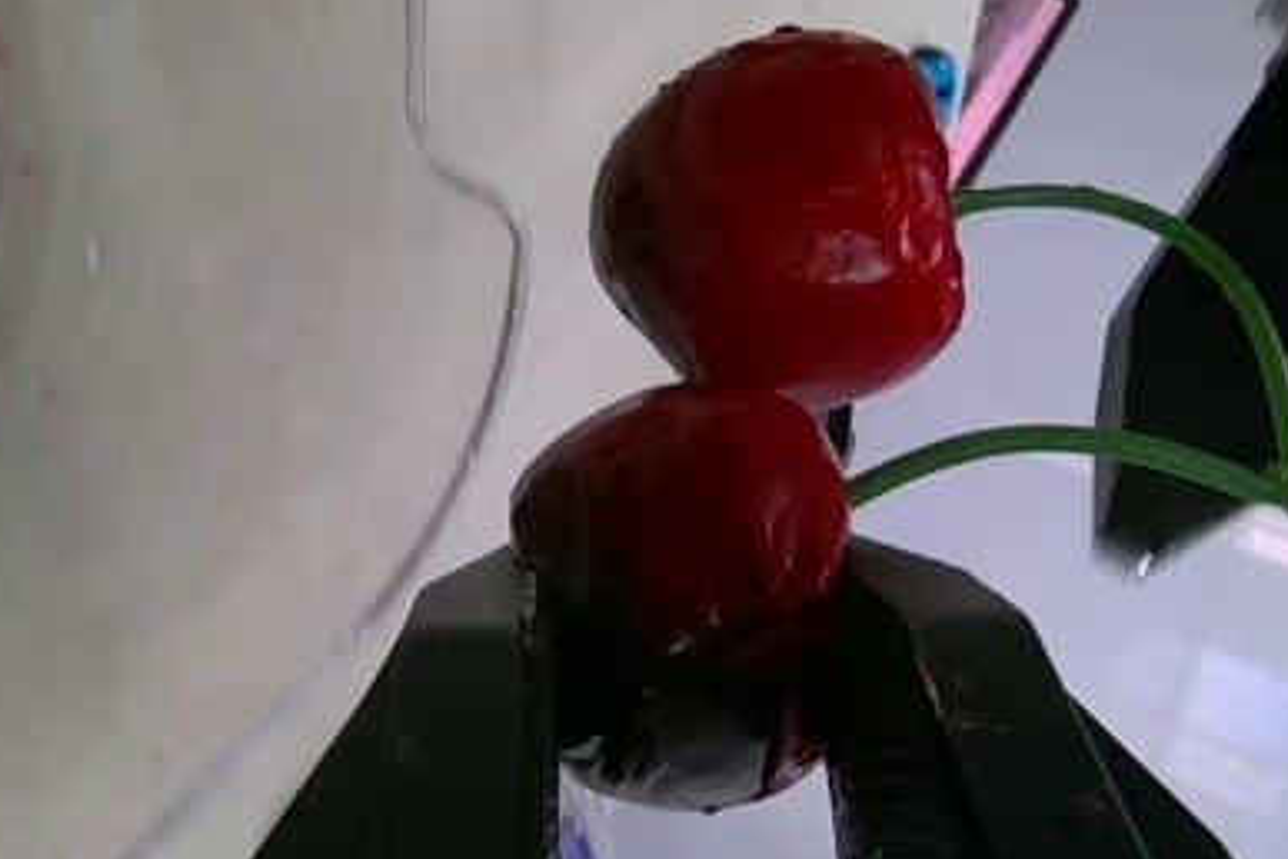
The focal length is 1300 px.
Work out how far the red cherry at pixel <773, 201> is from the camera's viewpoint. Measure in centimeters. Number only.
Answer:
9.0
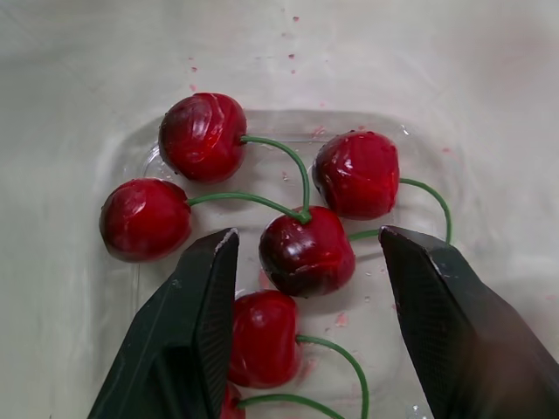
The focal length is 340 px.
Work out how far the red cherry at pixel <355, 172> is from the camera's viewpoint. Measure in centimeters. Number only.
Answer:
11.3
